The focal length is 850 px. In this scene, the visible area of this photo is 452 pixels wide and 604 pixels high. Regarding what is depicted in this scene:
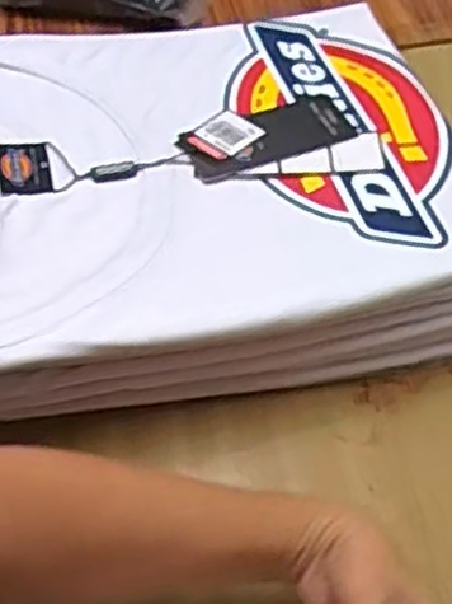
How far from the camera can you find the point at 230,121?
1.888ft

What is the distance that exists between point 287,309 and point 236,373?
54 mm

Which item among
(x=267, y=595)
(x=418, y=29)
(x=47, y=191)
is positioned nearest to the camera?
(x=267, y=595)

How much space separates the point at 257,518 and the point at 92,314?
0.14m

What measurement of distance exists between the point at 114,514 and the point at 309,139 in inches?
11.43

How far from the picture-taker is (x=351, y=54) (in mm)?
628

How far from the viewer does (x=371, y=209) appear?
21.18 inches

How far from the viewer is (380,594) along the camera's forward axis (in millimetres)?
361

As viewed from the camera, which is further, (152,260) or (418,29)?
(418,29)

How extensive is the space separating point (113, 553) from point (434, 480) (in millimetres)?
208

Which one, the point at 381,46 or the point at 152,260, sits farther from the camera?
the point at 381,46

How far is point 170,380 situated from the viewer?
50.2 cm

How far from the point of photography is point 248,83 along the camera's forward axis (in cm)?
60.7

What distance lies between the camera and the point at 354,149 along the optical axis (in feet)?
1.84

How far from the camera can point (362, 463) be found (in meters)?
0.50

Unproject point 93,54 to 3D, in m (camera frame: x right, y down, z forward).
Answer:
(-0.093, -0.171, 0.603)

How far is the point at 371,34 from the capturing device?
647 mm

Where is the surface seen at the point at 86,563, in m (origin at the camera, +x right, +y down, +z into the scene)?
(-0.064, 0.120, 0.380)

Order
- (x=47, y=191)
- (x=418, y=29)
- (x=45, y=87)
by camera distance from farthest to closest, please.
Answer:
(x=418, y=29) > (x=45, y=87) > (x=47, y=191)

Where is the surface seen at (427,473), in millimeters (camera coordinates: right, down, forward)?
(118, 101, 500)

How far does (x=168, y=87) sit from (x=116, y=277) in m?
0.19

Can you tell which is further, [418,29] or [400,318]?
[418,29]

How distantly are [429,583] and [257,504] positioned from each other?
5.01 inches
